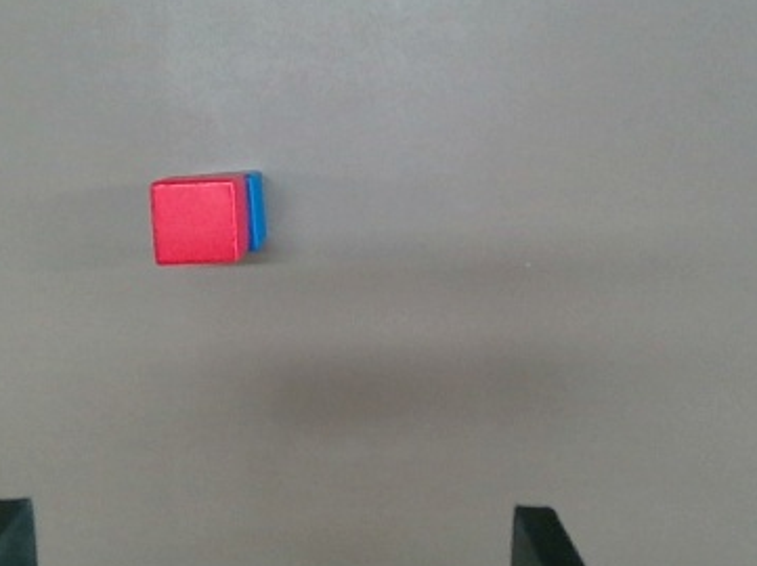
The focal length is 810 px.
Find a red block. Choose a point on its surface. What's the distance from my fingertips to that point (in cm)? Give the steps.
Where the fingertips would meet: pixel (281, 523), depth ≈ 16.4 cm
Red block: pixel (200, 221), depth ≈ 47.2 cm
Ahead = object depth - fingertip depth = 47.2 - 16.4 = 30.8 cm
Right of the fingertips ≈ -6.7 cm
Down from the fingertips ≈ -6.4 cm
Total distance = √(ahead² + right² + down²) = √(30.8² + (-6.7)² + (-6.4)²) = 32.2 cm
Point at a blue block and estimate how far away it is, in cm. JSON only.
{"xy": [254, 210], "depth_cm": 52.6}
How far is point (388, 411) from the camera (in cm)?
58.5
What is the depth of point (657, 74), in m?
0.549
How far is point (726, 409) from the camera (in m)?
0.577
